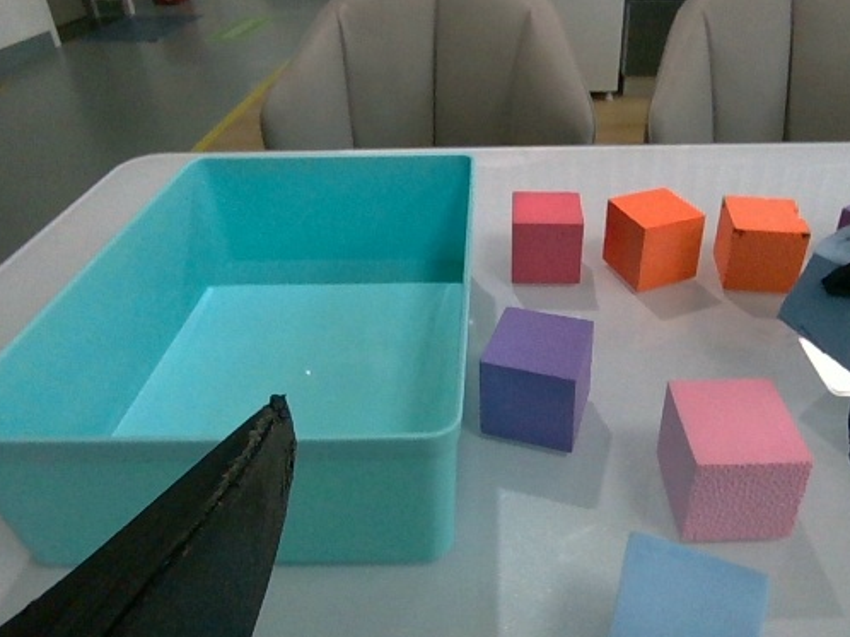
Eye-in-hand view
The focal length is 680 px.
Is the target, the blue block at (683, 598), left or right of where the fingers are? right
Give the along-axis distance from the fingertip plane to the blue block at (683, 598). roughly 8.9 cm
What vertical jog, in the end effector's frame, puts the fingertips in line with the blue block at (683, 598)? 19.0 cm down
